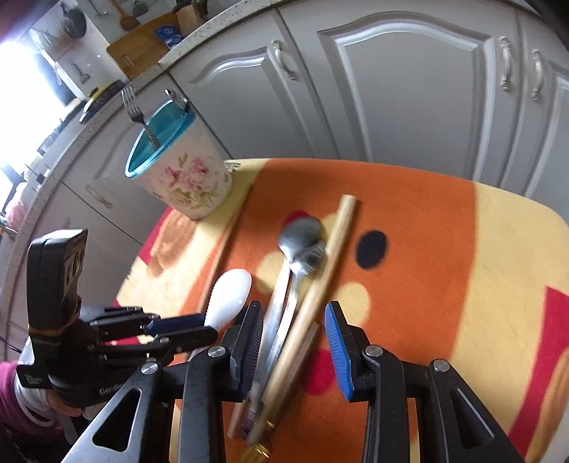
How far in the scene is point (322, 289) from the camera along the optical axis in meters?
0.173

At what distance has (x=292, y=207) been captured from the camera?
0.791 ft

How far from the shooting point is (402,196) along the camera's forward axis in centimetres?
19.3

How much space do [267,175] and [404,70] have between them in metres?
0.333

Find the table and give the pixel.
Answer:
(509, 247)

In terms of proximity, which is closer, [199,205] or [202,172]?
[202,172]

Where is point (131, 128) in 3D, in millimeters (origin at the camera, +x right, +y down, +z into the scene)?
(-455, -319, 515)

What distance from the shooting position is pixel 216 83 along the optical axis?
53.5 centimetres

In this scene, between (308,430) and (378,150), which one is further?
(378,150)

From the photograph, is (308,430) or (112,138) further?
(112,138)

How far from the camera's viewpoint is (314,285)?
0.179 m

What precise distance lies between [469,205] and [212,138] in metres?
0.821

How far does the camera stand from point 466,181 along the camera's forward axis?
0.170 m

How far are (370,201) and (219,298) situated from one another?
0.166 metres

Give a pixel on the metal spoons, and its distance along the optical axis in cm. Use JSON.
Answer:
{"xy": [299, 247], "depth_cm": 19.9}

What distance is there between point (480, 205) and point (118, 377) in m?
0.310

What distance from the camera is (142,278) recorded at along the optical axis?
0.961 feet

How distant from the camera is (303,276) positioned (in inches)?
7.44

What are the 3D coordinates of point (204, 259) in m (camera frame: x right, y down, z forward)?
(-0.093, 0.032, 0.253)
